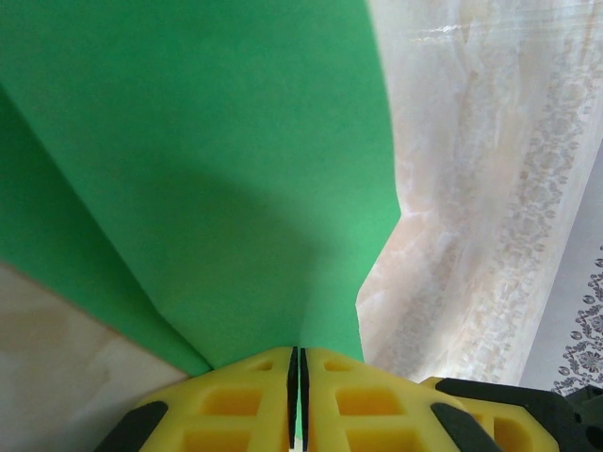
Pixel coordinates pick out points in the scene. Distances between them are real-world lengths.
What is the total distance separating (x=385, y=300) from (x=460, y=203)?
0.206 feet

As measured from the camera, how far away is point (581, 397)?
0.131m

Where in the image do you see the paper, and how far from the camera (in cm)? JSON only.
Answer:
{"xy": [188, 141], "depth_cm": 6.2}

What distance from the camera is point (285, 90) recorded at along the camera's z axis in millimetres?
74

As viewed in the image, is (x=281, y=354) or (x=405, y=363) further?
(x=405, y=363)

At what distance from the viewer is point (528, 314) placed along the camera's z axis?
41.6cm

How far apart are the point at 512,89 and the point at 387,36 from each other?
11.7 centimetres

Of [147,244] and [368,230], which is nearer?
[147,244]

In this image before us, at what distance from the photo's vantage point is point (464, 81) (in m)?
0.134

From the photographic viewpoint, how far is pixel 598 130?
18.02 inches

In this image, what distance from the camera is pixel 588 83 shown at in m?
0.320

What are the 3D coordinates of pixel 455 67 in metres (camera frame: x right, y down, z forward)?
(0.055, -0.055, 0.126)

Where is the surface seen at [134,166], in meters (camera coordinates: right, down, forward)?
(-0.025, -0.010, 0.056)

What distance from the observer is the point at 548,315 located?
0.591m

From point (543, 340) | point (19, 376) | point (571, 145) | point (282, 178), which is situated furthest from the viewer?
point (543, 340)

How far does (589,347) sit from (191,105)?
2.311 ft

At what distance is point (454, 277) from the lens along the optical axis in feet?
0.603

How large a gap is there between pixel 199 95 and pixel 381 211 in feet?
0.219
